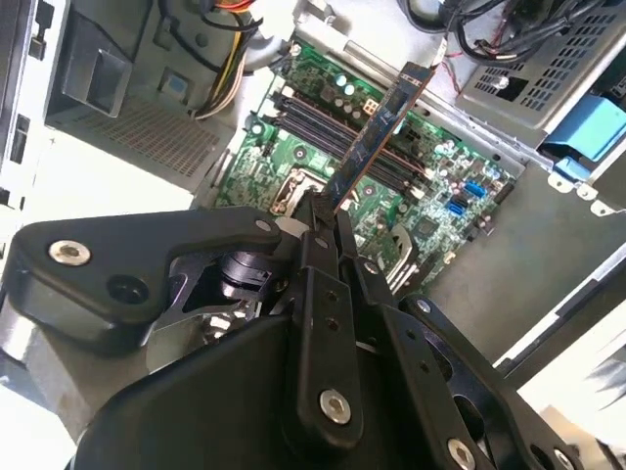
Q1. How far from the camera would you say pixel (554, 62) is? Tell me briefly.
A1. The camera sees pixel (554, 62) at a depth of 24cm.

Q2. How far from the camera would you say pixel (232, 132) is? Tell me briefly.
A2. The camera sees pixel (232, 132) at a depth of 34cm.

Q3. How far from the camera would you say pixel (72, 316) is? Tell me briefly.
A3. The camera sees pixel (72, 316) at a depth of 6cm.

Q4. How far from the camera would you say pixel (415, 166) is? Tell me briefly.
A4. The camera sees pixel (415, 166) at a depth of 34cm.

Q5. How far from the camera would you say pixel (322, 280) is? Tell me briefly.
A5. The camera sees pixel (322, 280) at a depth of 10cm.

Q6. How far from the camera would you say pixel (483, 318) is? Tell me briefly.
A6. The camera sees pixel (483, 318) at a depth of 34cm.

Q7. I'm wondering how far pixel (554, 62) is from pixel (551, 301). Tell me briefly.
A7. The real-world distance between pixel (551, 301) and pixel (554, 62) is approximately 16cm.

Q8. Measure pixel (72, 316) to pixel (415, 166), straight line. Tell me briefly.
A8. From pixel (72, 316) to pixel (415, 166) it is 32cm.

